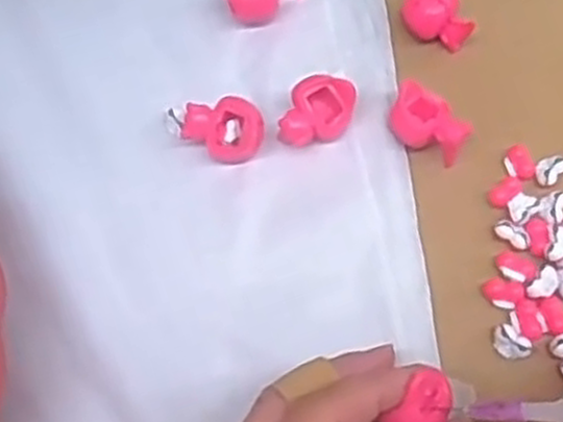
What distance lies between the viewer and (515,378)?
0.31m

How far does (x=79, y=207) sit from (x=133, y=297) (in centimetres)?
4.5

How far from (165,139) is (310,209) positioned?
0.07 meters

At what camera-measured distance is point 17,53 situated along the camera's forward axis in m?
0.37

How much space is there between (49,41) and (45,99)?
31 millimetres

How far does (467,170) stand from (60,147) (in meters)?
0.17

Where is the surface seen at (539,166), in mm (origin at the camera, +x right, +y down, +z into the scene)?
(106, -19, 336)

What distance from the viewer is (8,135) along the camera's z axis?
356 millimetres

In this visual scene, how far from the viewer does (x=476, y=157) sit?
13.46 inches

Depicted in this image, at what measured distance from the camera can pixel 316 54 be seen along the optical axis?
0.36 meters

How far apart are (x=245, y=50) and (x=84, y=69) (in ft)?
0.23

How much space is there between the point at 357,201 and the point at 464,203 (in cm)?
4.4

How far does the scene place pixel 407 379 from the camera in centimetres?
26.4

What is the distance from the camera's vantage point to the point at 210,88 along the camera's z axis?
0.36 meters

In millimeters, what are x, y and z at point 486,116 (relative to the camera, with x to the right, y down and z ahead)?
(88, -41, 351)

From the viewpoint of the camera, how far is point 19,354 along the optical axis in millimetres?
326

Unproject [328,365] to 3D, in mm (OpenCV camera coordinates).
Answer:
(16, 50, 275)

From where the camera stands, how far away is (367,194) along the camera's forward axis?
33.3 cm
